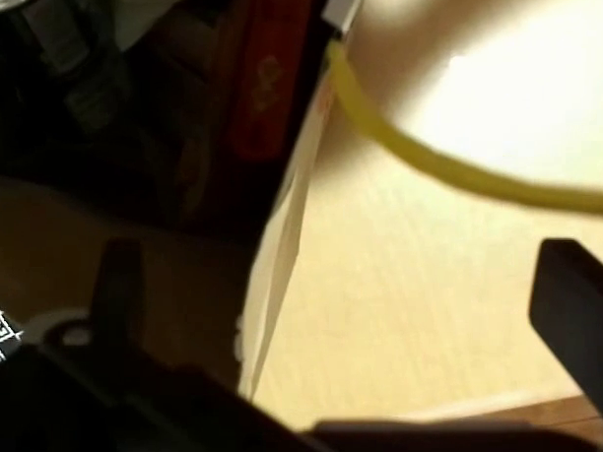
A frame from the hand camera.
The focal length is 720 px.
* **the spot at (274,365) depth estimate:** 61.7 centimeters
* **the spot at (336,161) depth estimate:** 56.4 centimeters
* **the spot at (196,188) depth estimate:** 34.6 centimeters
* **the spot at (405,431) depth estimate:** 10.1 centimeters
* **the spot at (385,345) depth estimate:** 61.0 centimeters
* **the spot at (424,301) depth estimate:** 59.8 centimeters
